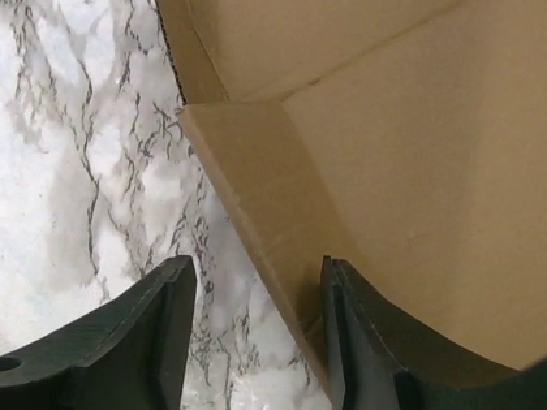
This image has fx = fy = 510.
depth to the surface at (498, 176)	18.9 centimetres.
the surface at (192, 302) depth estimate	14.3 centimetres.
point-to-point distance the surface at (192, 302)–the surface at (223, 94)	8.6 centimetres.
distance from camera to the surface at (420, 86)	19.1 centimetres.
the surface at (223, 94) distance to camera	19.4 centimetres.
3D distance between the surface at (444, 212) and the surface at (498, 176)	2.4 centimetres.
